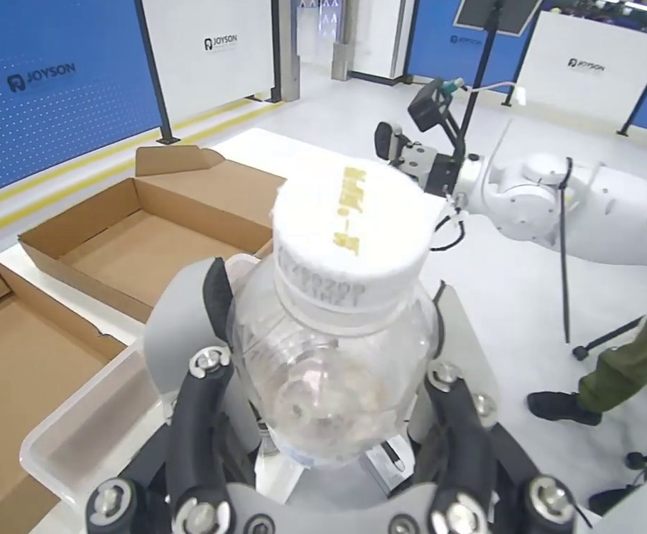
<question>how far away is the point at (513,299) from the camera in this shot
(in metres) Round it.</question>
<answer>roughly 1.62 m</answer>
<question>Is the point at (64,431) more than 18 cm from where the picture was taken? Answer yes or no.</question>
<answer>yes</answer>
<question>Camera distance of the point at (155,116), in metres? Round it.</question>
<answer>roughly 2.79 m</answer>
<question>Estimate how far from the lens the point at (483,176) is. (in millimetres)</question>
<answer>roughly 432 mm</answer>
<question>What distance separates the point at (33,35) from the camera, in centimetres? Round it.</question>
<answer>roughly 186 cm</answer>
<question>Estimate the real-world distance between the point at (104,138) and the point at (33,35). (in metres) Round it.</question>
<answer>roughly 0.71 m</answer>
